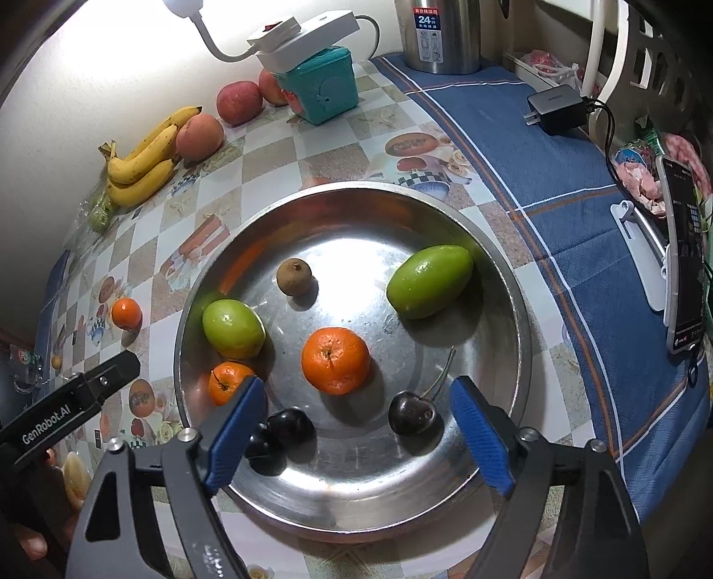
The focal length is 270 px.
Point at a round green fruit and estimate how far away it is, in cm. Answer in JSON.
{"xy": [233, 328], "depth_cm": 16.7}
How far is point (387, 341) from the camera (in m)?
0.177
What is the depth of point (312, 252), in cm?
21.0
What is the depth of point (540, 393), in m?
0.141
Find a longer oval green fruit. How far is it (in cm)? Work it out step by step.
Position in the image: (429, 282)
Opposite edges: (412, 255), (453, 302)
Apparent span = sqrt((453 - 412)^2 + (302 - 255)^2) = 62 px
Physical span: about 3.7 cm
Distance from the camera = focal length * physical span / apparent span = 270 * 3.7 / 62 = 16.1 cm
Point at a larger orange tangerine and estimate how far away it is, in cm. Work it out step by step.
Position in the image: (335, 360)
Opposite edges: (301, 361), (371, 361)
Apparent span = 371 - 301 = 70 px
Physical span: about 4.0 cm
Distance from the camera = focal length * physical span / apparent span = 270 * 4.0 / 70 = 15.4 cm
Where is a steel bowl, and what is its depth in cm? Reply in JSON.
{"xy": [513, 285], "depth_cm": 13.7}
